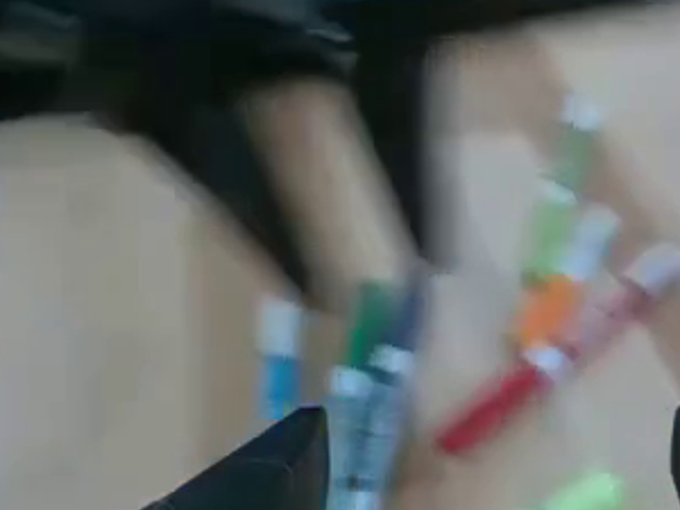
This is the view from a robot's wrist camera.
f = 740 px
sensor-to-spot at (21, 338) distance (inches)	12.8
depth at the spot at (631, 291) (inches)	11.3
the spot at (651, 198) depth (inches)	13.0
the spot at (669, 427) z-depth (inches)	9.6
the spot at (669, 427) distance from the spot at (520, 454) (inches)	2.1
